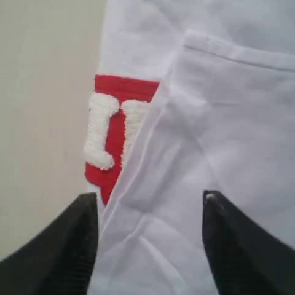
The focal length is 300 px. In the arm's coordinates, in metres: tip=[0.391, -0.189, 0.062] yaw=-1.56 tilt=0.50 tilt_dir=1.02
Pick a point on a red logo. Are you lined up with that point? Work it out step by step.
Red logo: pixel (110, 132)
Going straight down, the gripper lands at: (190, 181)
Error right in the image ≈ -0.046 m
Error up in the image ≈ 0.026 m
Image right, in the arm's axes = (cos(yaw), sin(yaw)) = (cos(-1.56), sin(-1.56)) = (0.011, -1.000)
Image up, in the arm's axes = (-sin(yaw), cos(yaw)) = (1.000, 0.011)
Move = error right × image right + error up × image up = -0.046 × (0.011, -1.000) + 0.026 × (1.000, 0.011) = (0.025, 0.046) m
Goal = tip + move = (0.391, -0.189) + (0.025, 0.046) = (0.416, -0.143) m
Length of the move = √(0.025² + 0.046²) = 0.052 m
Lined up (within 0.02 m)? 0.052 ≥ 0.02, so no
